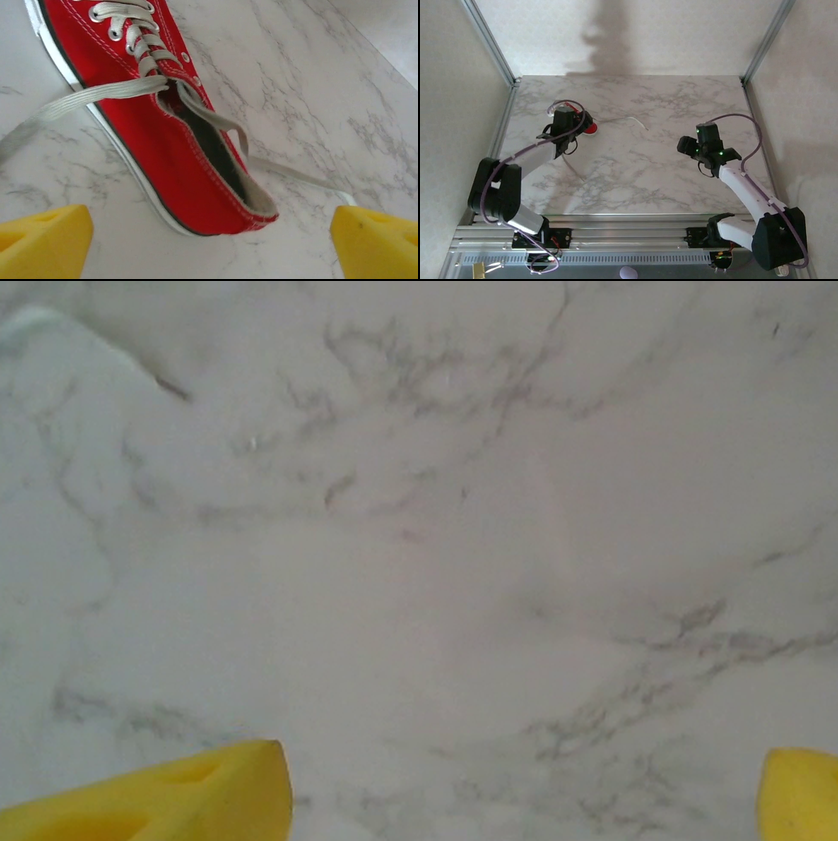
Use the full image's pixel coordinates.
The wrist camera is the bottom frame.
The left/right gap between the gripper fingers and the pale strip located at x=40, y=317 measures 22.3 cm left.
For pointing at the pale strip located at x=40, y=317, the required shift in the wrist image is up.
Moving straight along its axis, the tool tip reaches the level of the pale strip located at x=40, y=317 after 24.4 cm.
